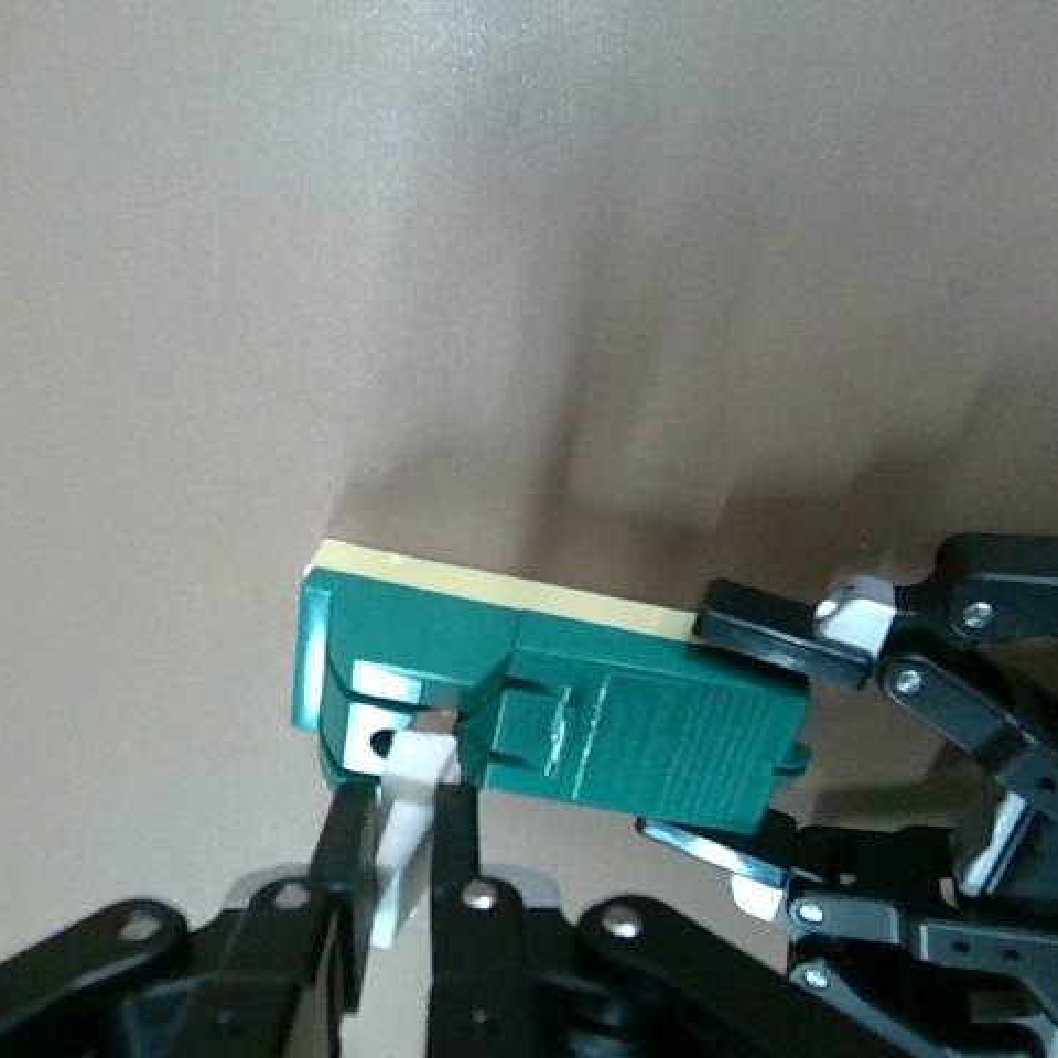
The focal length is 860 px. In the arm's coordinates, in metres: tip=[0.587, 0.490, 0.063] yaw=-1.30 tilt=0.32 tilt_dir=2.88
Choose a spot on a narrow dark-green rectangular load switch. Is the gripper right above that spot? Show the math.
Narrow dark-green rectangular load switch: pixel (587, 699)
Going straight down, the gripper lands at: (401, 842)
Gap right in the picture ~ 0.035 m
Gap up in the picture ~ 0.009 m
Picture right, in the arm's axes = (cos(yaw), sin(yaw)) = (cos(-1.30), sin(-1.30)) = (0.267, -0.964)
Picture up, in the arm's axes = (-sin(yaw), cos(yaw)) = (0.964, 0.267)
Move = gap right * picture right + gap up * picture up = 0.035 * (0.267, -0.964) + 0.009 * (0.964, 0.267) = (0.018, -0.031) m
Goal = tip + move = (0.587, 0.490) + (0.018, -0.031) = (0.605, 0.459) m
Length of the move = sqrt(0.018**2 + (-0.031)**2) = 0.036 m
Lined up (within 0.02 m)? 0.036 >= 0.02, so no
